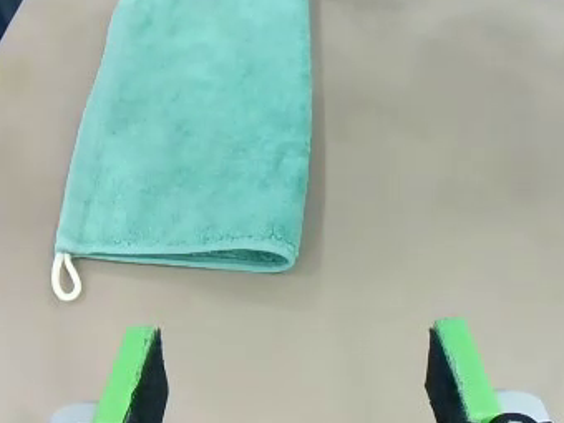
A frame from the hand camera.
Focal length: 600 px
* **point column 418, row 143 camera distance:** 45.5 centimeters.
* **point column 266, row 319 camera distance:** 37.8 centimeters.
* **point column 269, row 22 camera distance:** 50.9 centimeters.
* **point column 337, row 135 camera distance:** 45.5 centimeters.
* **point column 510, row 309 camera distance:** 38.7 centimeters.
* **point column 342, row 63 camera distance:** 49.3 centimeters.
